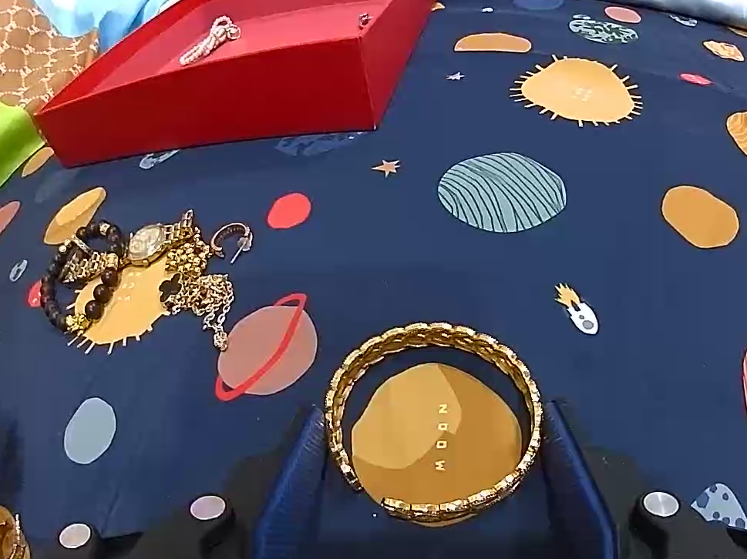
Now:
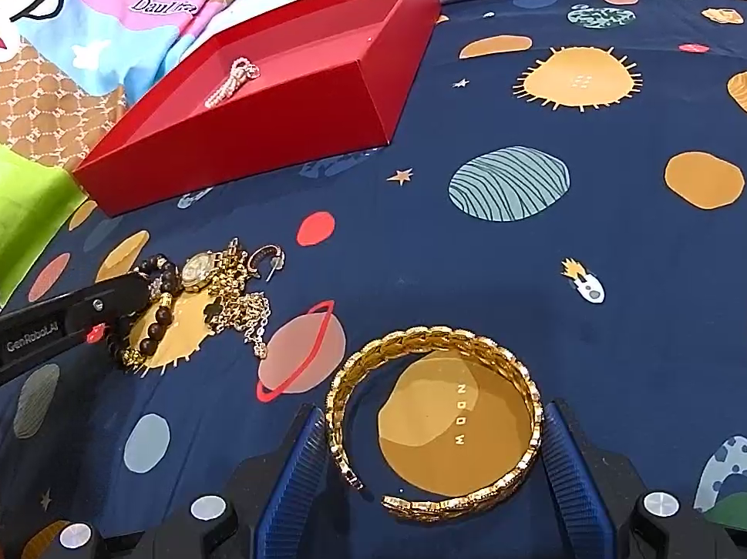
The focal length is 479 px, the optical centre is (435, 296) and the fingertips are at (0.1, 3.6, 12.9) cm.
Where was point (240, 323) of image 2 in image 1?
[199, 306]
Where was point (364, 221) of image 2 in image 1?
[343, 210]
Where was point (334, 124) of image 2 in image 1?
[320, 100]
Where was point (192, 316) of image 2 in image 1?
[145, 291]
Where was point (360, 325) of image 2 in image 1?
[334, 325]
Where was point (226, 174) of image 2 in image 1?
[196, 138]
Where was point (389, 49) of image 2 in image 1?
[389, 30]
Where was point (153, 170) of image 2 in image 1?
[117, 124]
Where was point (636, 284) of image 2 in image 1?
[630, 317]
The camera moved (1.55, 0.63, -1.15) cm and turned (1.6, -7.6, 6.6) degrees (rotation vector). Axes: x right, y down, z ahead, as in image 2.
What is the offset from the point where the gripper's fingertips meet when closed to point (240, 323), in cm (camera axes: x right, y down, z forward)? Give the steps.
In image 1: (199, 306)
Lens distortion: too large to triangulate
Depth by eye ≈ 18.3 cm
Right of the camera ≈ -7.9 cm
Down from the camera ≈ 1.1 cm
Offset = (right, down, depth) - fingertips = (-7.9, 1.1, 18.3) - (0.1, 3.6, 12.9) = (-8.0, -2.5, 5.4) cm
Between the fingers? no
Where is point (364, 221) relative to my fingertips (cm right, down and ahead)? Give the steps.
In image 1: (343, 210)
Lens distortion: small
With the camera's turn undone = (343, 210) rotated by (-1.6, 7.6, -6.6) degrees = (399, 232)
Disparity in x = 399 - 364 = 35 px
Pixels from centre = 399 - 435 = -36 px
Depth = (focal length * move right - pixels from centre * move ahead) / disparity = (479 * 1.55 - (-36) * (-1.15)) / 35 = (742.45 - 41.4) / 35 = 701.05 / 35 = 20.0 cm
Right of the camera = (x - centre x) * depth / focal length = (364 - 435) * 20.0 / 479 = -3.0 cm
Down from the camera = (y - centre y) * depth / focal length = (221 - 296) * 20.0 / 479 = -3.1 cm
Offset = (right, down, depth) - fingertips = (-3.0, -3.1, 20.0) - (0.1, 3.6, 12.9) = (-3.1, -6.7, 7.1) cm
Between the fingers? no
